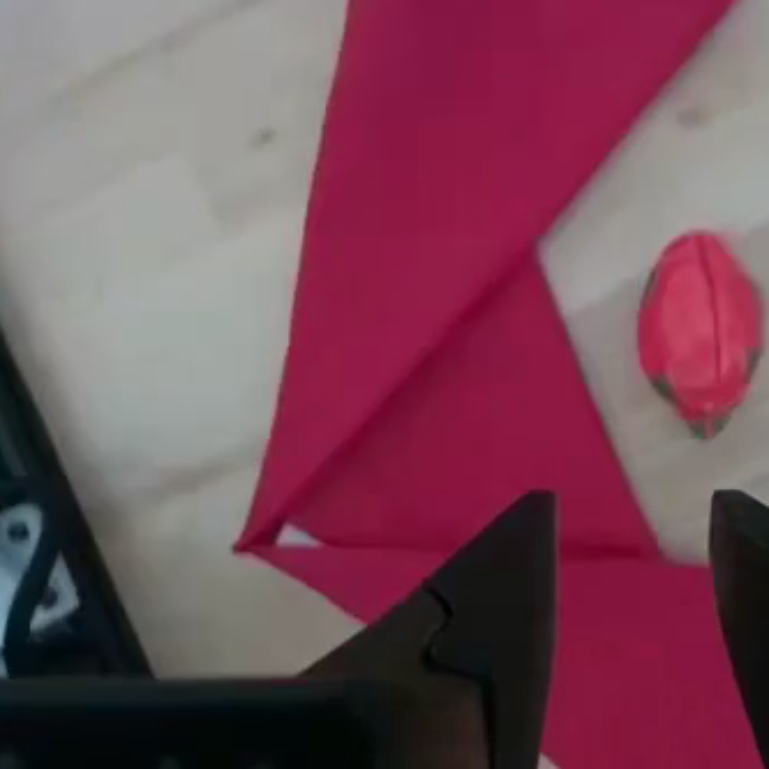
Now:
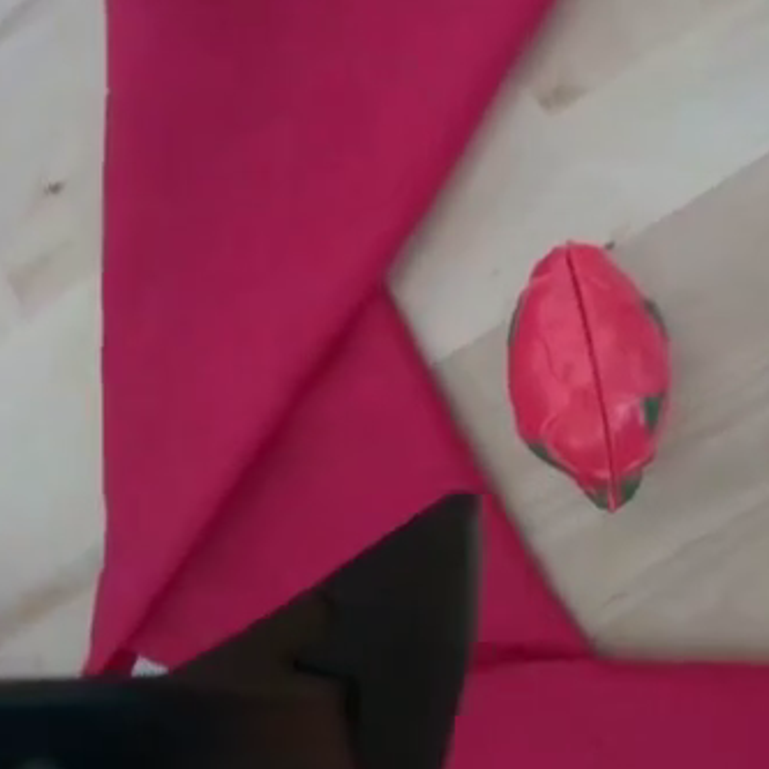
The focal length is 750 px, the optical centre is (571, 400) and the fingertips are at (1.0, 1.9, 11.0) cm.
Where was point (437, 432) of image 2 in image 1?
[567, 368]
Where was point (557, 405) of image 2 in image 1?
[680, 350]
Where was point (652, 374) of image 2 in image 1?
[754, 334]
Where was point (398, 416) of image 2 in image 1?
[535, 353]
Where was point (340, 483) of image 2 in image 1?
[480, 402]
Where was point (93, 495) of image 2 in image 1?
[268, 388]
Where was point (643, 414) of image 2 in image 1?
[744, 364]
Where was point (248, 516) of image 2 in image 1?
[398, 422]
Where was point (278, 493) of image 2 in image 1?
[426, 405]
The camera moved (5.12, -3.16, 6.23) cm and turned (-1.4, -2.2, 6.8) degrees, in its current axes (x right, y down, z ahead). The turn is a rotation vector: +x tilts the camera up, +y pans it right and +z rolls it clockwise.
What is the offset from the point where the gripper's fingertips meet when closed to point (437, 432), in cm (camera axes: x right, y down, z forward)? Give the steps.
Same point in image 1: (567, 368)
Lens distortion: small
Without the rotation = (567, 368) rotated by (1.4, 2.2, -6.8) degrees = (591, 349)
Disparity in x = 591 − 437 = 154 px
Pixels from centre = 591 − 571 = 20 px
Depth = (focal length × move right − pixels from centre × move ahead) / disparity = (750 × 5.12 − 20 × 6.23) / 154 = (3840 − 124.6) / 154 = 3715.4 / 154 = 24.1 cm
Right of the camera = (x − centre x) × depth / focal length = (437 − 571) × 24.1 / 750 = -4.3 cm
Down from the camera = (y − centre y) × depth / focal length = (432 − 400) × 24.1 / 750 = 1.0 cm
From the fingertips = (right, down, depth) − fingertips = (-4.3, 1.0, 24.1) − (1.0, 1.9, 11.0) = (-5.3, -0.9, 13.1) cm
Between the fingers? no
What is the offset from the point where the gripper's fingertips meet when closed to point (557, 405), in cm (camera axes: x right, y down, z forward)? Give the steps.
Same point in image 1: (680, 350)
Lens distortion: small
Without the rotation = (680, 350) rotated by (1.4, 2.2, -6.8) degrees = (702, 317)
Disparity in x = 702 − 557 = 145 px
Pixels from centre = 702 − 571 = 131 px
Depth = (focal length × move right − pixels from centre × move ahead) / disparity = (750 × 5.12 − 131 × 6.23) / 145 = (3840 − 816.13) / 145 = 3023.87 / 145 = 20.9 cm
Right of the camera = (x − centre x) × depth / focal length = (557 − 571) × 20.9 / 750 = -0.4 cm
Down from the camera = (y − centre y) × depth / focal length = (405 − 400) × 20.9 / 750 = 0.1 cm
From the fingertips = (right, down, depth) − fingertips = (-0.4, 0.1, 20.9) − (1.0, 1.9, 11.0) = (-1.4, -1.8, 9.9) cm
Between the fingers? no
